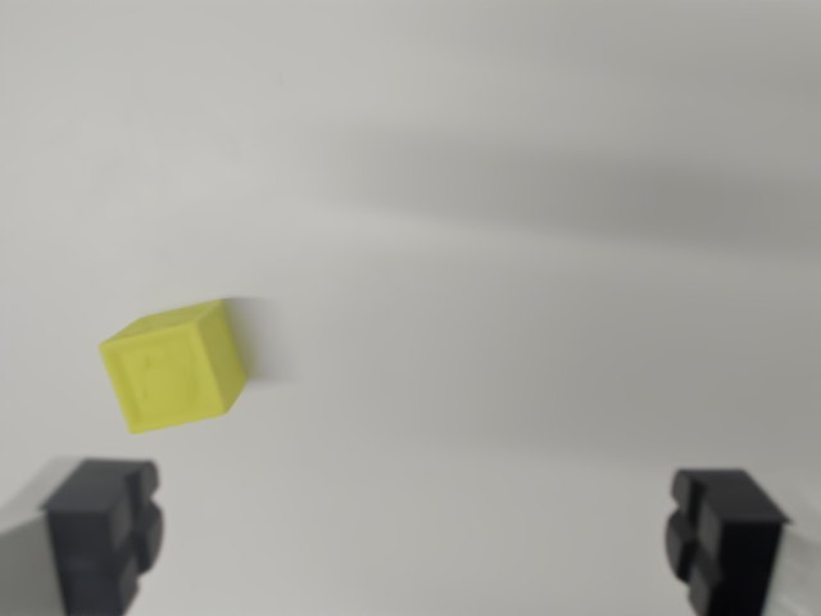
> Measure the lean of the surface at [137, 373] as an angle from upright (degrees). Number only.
89
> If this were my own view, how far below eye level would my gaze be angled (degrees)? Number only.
76
